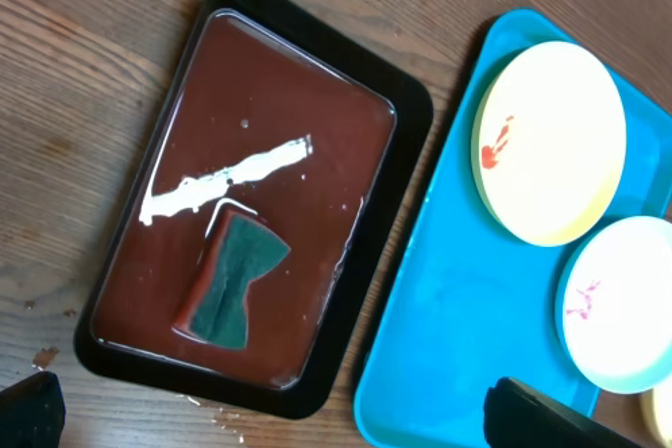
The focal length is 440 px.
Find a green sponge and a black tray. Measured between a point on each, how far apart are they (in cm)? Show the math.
Green sponge: at (248, 250), depth ≈ 32.3 cm
Black tray: at (293, 402), depth ≈ 34.7 cm
Gap across the image ≈ 12.6 cm
Depth gap = 34.7 − 32.3 = 2.4 cm
Straight-line distance = √(gap across the image² + depth gap²) = √(12.6² + 2.4²) = 12.8 cm
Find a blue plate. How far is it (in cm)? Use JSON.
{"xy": [467, 328], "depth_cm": 42.0}
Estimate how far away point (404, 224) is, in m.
0.383
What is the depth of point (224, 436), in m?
0.349
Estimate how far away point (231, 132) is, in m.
0.320
